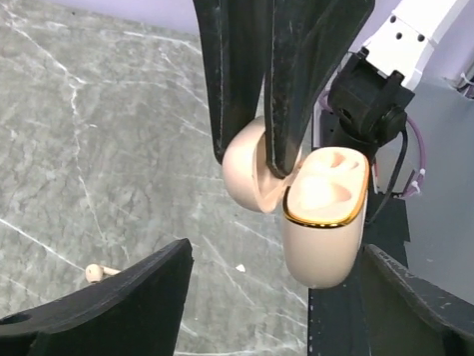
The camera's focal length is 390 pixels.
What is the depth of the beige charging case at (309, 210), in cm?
10.8
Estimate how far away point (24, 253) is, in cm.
36.5
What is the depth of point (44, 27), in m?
0.579
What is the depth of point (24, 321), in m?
0.073
